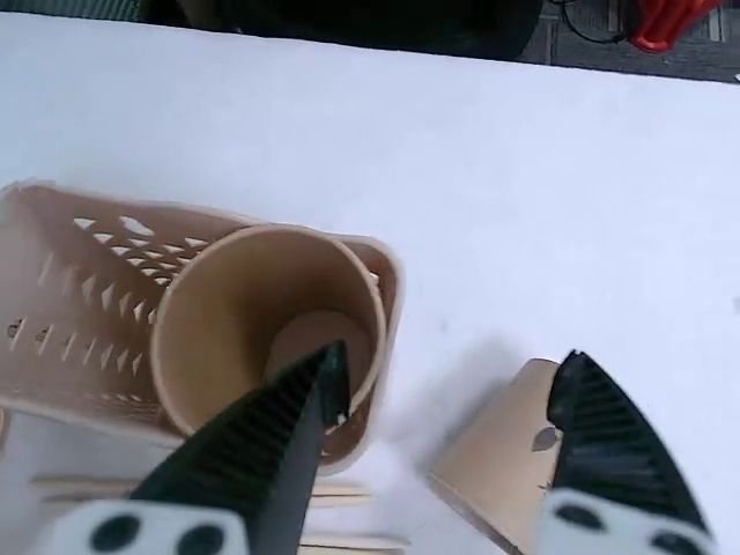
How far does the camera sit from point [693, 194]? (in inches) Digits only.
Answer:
13.1
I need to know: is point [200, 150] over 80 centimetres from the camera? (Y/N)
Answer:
N.
